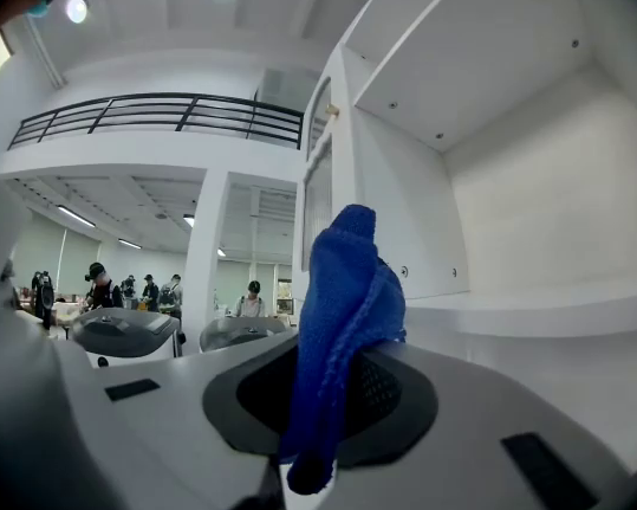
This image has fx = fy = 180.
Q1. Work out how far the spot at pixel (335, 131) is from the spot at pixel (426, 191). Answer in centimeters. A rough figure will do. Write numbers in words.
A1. Nineteen centimetres

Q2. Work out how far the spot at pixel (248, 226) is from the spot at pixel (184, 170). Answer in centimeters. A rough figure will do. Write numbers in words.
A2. One hundred sixty-two centimetres

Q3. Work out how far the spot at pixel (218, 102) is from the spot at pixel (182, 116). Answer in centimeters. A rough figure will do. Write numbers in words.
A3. Fifty centimetres

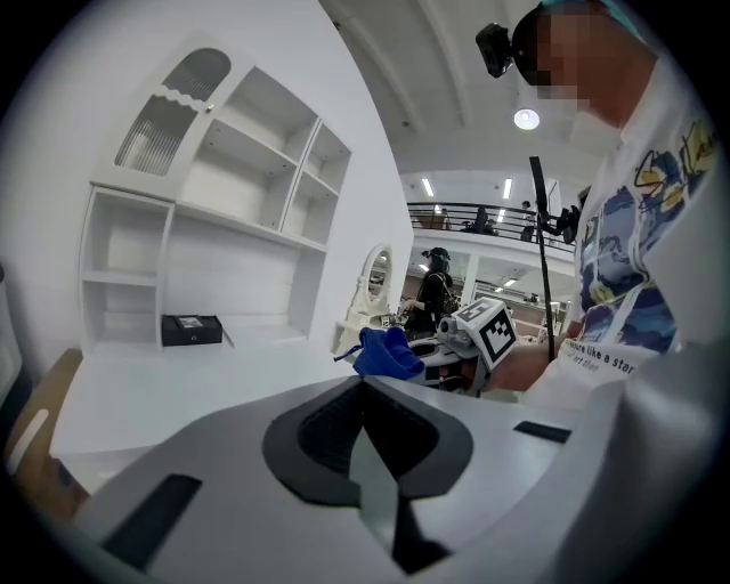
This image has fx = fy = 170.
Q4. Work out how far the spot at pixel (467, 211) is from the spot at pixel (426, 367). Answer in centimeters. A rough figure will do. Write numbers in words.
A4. Five hundred thirty centimetres

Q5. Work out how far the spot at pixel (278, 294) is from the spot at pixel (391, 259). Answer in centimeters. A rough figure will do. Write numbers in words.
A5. One hundred thirty-three centimetres

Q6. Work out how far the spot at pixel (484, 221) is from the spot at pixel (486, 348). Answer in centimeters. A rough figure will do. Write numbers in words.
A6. Five hundred centimetres

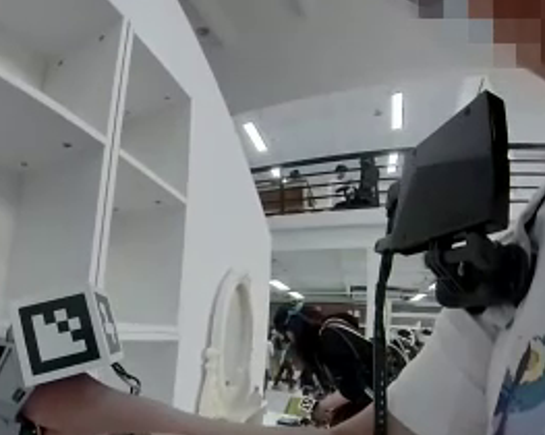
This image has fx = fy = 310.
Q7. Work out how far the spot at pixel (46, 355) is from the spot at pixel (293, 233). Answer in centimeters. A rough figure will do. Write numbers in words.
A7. Four hundred thirty-two centimetres

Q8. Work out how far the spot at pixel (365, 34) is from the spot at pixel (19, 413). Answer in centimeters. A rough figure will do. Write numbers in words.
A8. Five hundred seventy-two centimetres

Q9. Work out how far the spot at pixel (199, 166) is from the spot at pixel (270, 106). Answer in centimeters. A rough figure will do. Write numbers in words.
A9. Four hundred forty-five centimetres

